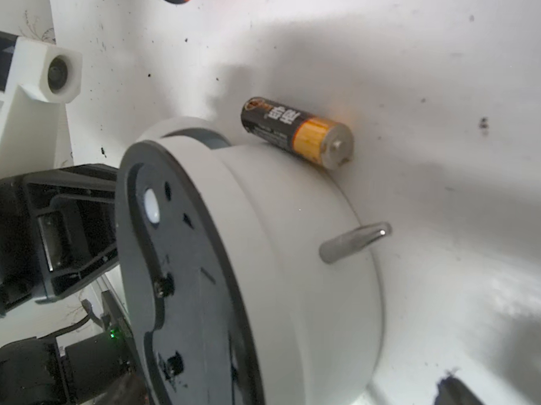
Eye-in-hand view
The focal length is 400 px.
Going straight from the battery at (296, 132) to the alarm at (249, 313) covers 0.057 m.
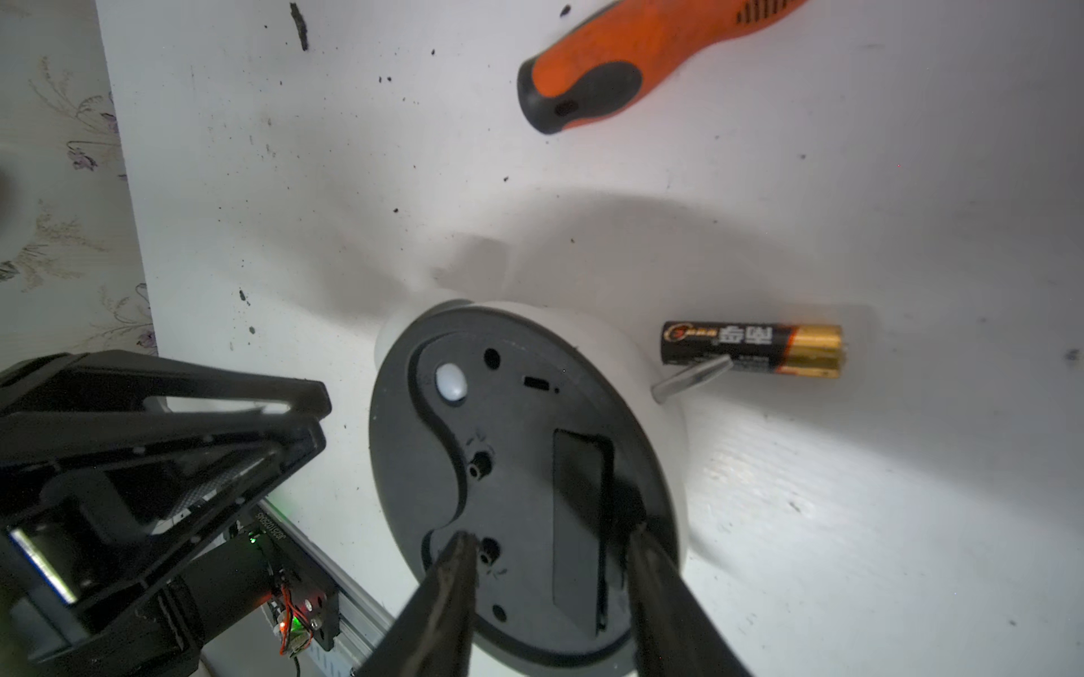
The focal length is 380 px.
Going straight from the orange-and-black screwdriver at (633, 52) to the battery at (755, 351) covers 0.087 m.
